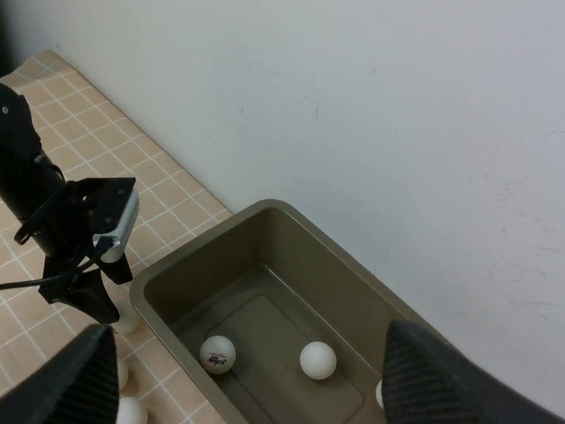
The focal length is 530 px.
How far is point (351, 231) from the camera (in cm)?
59.2
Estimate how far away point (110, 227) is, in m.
0.49
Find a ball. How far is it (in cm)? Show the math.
Location: (318, 361)
Endpoints: (318, 341), (318, 379)
Span in pixels = 379 - 341 = 38 px
Real span ≈ 4.0 cm
Depth = focal length * real span / span in pixels = 530 * 4.0 / 38 = 55.8 cm
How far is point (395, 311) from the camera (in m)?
0.57
